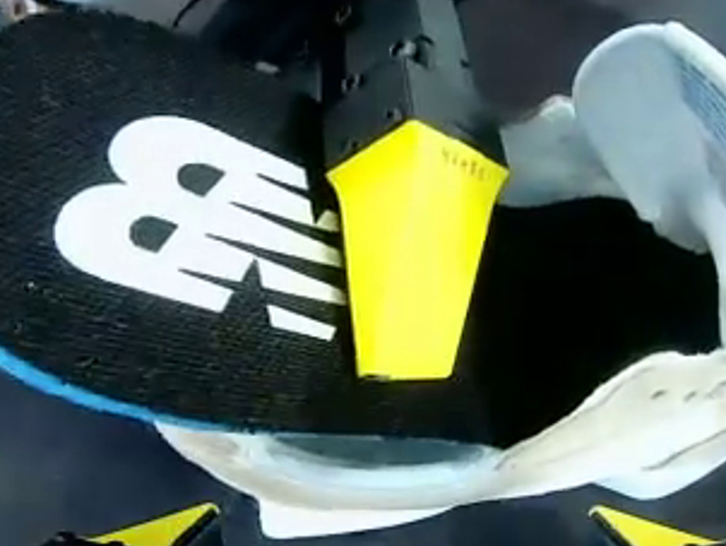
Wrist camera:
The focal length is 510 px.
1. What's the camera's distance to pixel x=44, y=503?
approximately 18.7 centimetres
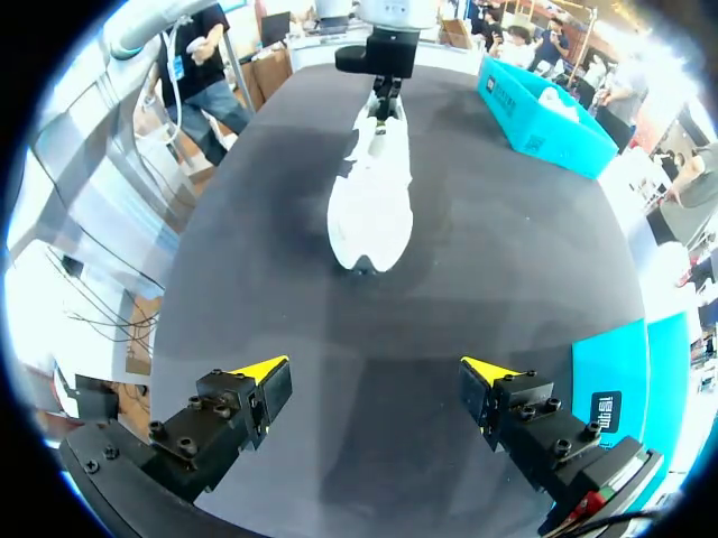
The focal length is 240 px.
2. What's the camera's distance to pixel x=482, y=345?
approximately 25.7 centimetres
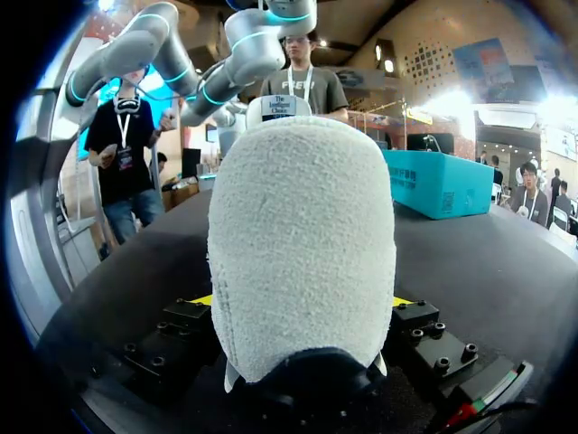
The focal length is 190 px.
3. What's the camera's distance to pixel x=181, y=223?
approximately 35.7 centimetres
